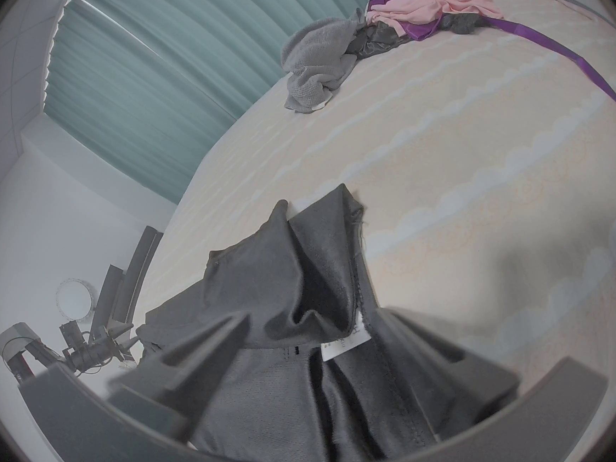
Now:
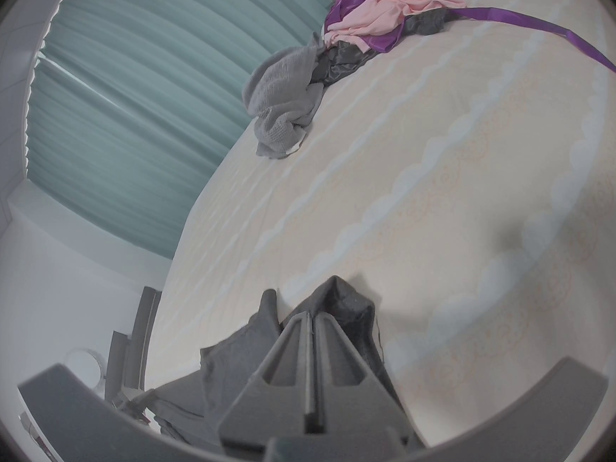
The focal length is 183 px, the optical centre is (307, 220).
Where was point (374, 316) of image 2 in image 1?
[362, 217]
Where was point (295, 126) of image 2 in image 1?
[324, 87]
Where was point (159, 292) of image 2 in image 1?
[160, 232]
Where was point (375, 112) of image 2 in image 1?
[394, 87]
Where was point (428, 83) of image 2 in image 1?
[442, 73]
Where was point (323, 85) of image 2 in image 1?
[357, 58]
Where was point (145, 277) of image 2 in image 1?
[149, 217]
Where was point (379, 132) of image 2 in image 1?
[393, 102]
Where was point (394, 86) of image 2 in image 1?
[415, 70]
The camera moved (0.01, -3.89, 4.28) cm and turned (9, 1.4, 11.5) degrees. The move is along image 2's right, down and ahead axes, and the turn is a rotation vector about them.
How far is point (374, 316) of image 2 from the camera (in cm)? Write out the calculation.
Same point in image 1: (362, 217)
Lens distortion: too large to triangulate
Depth ≈ 8.7 cm
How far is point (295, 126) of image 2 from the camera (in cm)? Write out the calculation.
Same point in image 1: (324, 87)
Lens distortion: too large to triangulate
Depth ≈ 26.9 cm
